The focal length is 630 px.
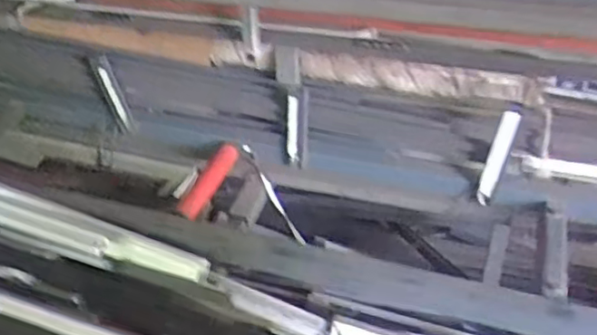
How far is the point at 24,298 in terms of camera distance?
3.041 feet

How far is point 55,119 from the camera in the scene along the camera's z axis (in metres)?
1.328

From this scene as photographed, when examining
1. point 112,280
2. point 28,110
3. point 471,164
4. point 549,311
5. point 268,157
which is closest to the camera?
point 549,311

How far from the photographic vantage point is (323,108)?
44.28 inches

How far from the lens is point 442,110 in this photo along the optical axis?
1.089 meters

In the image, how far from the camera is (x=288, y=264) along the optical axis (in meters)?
0.953

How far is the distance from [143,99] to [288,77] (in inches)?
11.23

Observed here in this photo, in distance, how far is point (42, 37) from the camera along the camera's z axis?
1236mm

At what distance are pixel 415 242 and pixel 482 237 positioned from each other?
0.160m

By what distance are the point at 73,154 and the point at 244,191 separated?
0.367 metres

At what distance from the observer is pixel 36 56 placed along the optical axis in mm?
1239

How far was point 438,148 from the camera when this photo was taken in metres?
1.105

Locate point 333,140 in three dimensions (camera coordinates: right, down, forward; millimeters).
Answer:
(62, -47, 1124)

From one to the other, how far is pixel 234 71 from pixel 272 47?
5.98 inches

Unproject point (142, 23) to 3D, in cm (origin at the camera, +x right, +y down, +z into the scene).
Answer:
(-27.0, -25.1, 109.9)

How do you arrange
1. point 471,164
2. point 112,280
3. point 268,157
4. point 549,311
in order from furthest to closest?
point 268,157, point 471,164, point 112,280, point 549,311

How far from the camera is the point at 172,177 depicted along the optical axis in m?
1.342

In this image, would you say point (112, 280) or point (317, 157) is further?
point (317, 157)

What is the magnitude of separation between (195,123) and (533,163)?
0.626 metres

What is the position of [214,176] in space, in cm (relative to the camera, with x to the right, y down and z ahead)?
(-16.7, 1.7, 126.3)

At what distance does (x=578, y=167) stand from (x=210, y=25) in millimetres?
667

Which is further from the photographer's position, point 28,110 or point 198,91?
point 28,110

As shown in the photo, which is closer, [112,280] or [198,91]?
[112,280]
